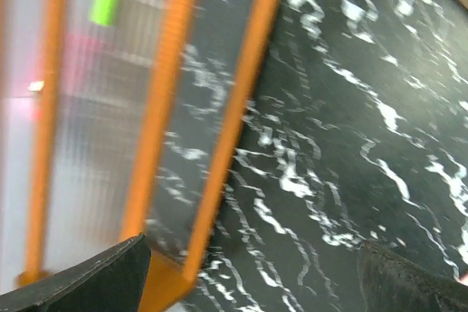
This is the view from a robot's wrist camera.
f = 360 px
- Name the side of the orange bar located at [176, 22] where the green marker located at [101, 14] is, left or right.
- Left
- To bring the green marker located at [101, 14] into the middle of the view after focusing on the orange bar located at [176, 22], should I tell the operator to pan right or left?
- Left
